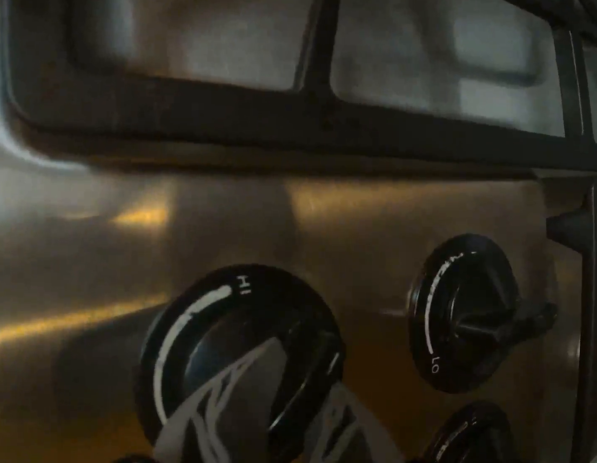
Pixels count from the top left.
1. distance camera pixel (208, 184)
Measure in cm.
roughly 11.8 cm
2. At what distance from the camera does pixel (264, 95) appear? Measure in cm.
roughly 10.3 cm
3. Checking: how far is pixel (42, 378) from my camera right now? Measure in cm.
roughly 9.3 cm
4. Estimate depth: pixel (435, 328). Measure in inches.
roughly 6.1 in
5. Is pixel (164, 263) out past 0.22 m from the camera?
no
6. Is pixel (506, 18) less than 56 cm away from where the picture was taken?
yes
